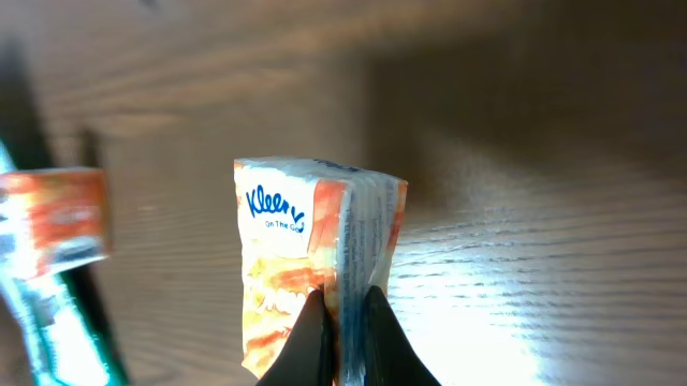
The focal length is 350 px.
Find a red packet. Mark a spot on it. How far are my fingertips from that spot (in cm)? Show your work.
Where the fingertips would meet: pixel (339, 319), depth ≈ 9.5 cm
Red packet: pixel (56, 199), depth ≈ 24.3 cm
Forward = object depth - fingertip depth = 24.3 - 9.5 = 14.8 cm
Right of the fingertips ≈ -20.0 cm
Down from the fingertips ≈ -2.9 cm
Total distance = √(forward² + right² + down²) = √(14.8² + (-20.0)² + (-2.9)²) = 25.0 cm
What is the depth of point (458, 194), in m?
0.156
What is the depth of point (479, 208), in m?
0.153
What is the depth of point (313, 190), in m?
0.087
